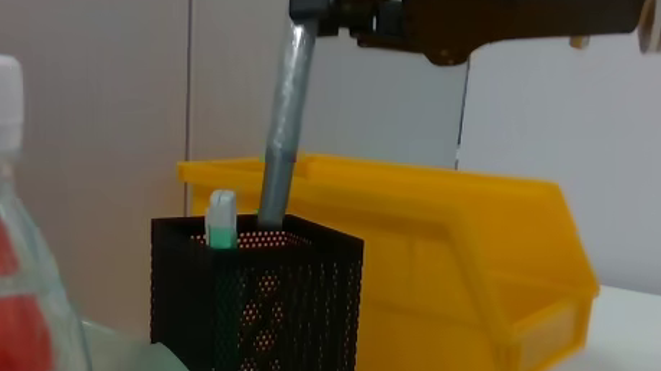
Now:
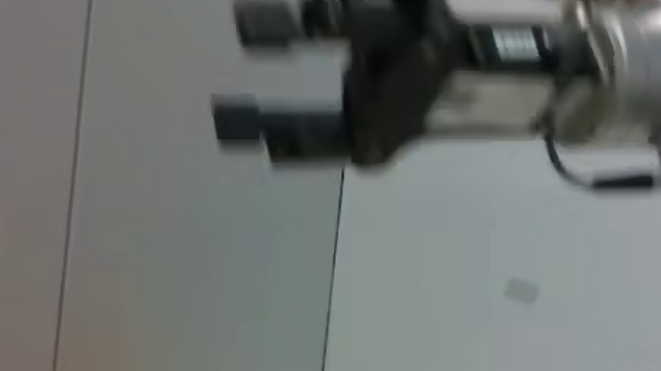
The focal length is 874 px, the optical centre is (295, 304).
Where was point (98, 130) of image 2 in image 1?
out of view
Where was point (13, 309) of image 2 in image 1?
[143, 7]
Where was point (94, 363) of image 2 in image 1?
[228, 72]
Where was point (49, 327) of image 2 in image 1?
[181, 29]
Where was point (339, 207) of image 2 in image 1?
out of view
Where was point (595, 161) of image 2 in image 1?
out of view
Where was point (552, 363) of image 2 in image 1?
out of view
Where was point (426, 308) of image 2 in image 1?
hidden
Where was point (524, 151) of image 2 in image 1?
out of view
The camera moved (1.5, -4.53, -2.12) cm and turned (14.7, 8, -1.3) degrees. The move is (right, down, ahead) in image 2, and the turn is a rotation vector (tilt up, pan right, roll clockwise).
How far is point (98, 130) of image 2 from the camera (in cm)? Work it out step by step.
In image 1: out of view, so can't triangulate
Estimated depth ≈ 59.5 cm
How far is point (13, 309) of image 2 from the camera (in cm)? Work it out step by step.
In image 1: (143, 7)
Lens distortion: small
With the camera's turn undone = (143, 7) rotated by (-14.7, -8, 1.3) degrees = (29, 232)
Shift in y = 232 - 309 = -77 px
Pixels from centre = 232 - 304 = -72 px
Depth = (focal length × move down - pixels from centre × move ahead) / shift = (874 × (-4.53) - (-72) × (-2.12)) / (-77) = (-3959.22 - 152.64) / (-77) = -4111.86 / (-77) = 53.4 cm
